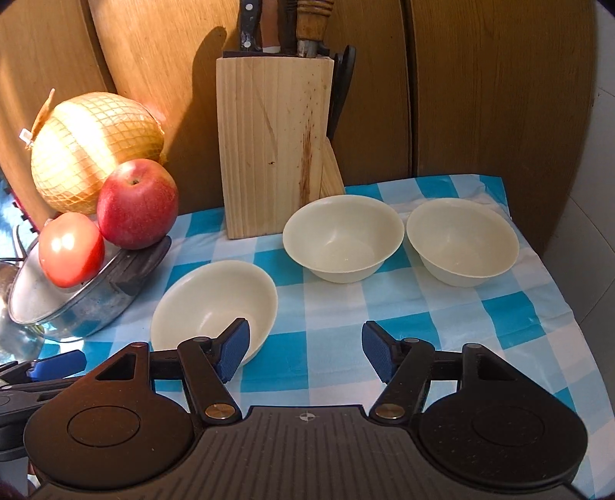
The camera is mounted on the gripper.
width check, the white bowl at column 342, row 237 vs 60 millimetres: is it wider Yes
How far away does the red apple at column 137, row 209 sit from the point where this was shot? ~21.0 centimetres
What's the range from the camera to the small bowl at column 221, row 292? ~25.8 centimetres
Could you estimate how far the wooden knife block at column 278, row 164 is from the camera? ~28.5 centimetres
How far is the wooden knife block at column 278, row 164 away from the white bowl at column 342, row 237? ~10.2 centimetres
